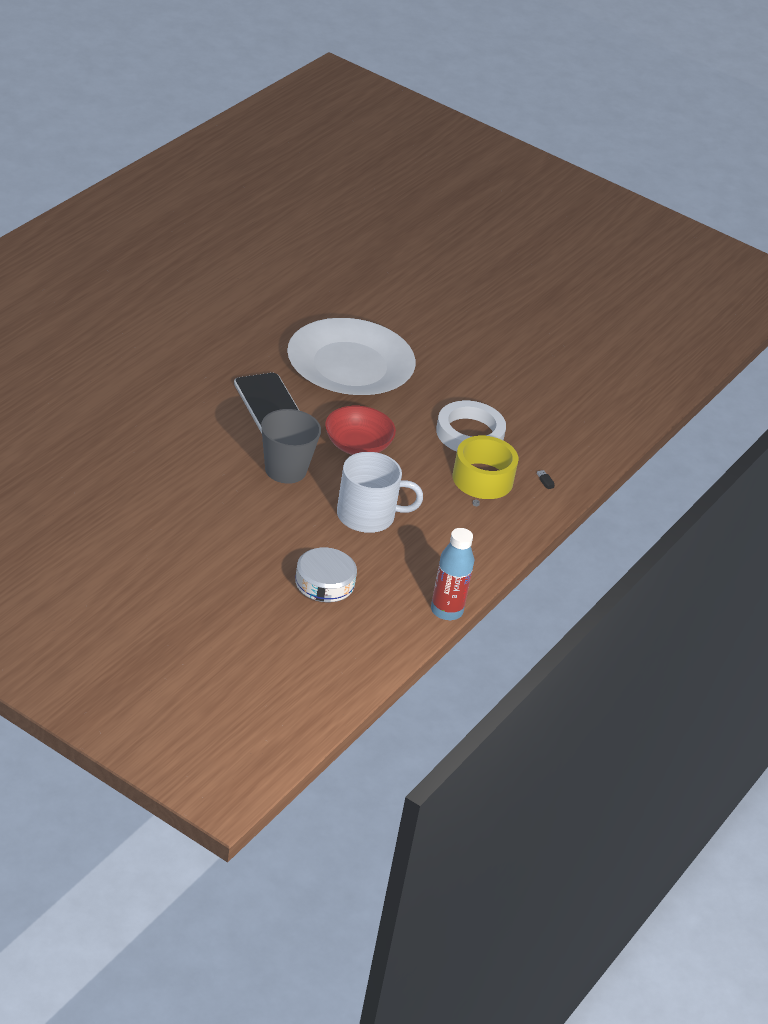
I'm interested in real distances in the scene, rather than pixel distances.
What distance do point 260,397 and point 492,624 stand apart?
1209 millimetres

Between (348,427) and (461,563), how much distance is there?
0.442 meters

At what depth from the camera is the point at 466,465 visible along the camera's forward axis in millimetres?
3170

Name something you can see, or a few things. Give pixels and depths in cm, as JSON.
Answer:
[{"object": "mug", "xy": [372, 492], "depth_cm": 304.7}]

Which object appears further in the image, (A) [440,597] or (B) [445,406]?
(B) [445,406]

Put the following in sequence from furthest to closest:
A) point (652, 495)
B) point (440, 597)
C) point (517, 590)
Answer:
point (652, 495) → point (517, 590) → point (440, 597)

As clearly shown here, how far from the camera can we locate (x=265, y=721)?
2.781m

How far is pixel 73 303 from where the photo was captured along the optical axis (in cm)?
343.6

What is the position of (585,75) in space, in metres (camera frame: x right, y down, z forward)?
(0.594, -1.286, 6.218)

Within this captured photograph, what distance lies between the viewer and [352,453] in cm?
320.4

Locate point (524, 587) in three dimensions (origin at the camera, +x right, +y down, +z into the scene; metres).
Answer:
(0.297, 0.159, 4.455)

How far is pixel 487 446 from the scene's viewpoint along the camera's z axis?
10.610ft

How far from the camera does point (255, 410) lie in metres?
3.270

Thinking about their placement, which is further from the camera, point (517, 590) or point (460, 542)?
point (517, 590)

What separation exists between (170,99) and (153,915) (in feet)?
9.238

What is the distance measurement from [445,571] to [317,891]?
3.436 feet

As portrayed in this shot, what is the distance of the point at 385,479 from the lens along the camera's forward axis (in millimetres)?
3129

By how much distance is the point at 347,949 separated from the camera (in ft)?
12.052
